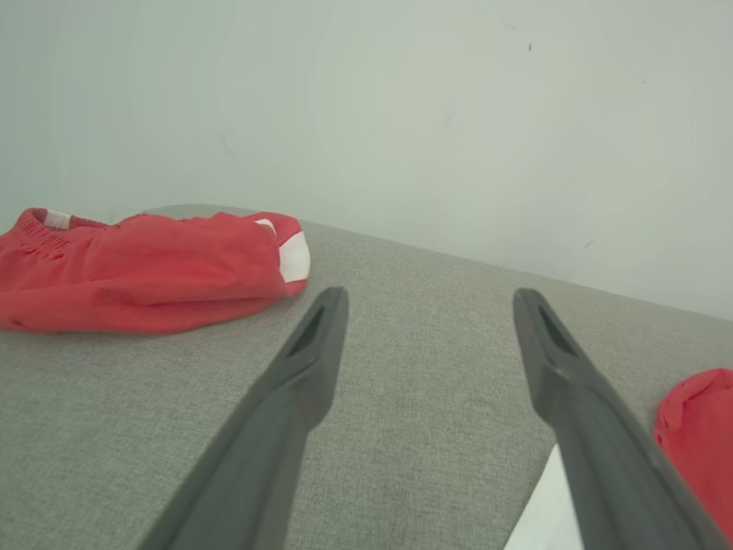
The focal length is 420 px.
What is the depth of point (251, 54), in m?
0.582
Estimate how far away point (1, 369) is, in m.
0.233
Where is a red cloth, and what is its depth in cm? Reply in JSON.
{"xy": [155, 273], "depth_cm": 26.0}
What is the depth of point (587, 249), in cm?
66.6
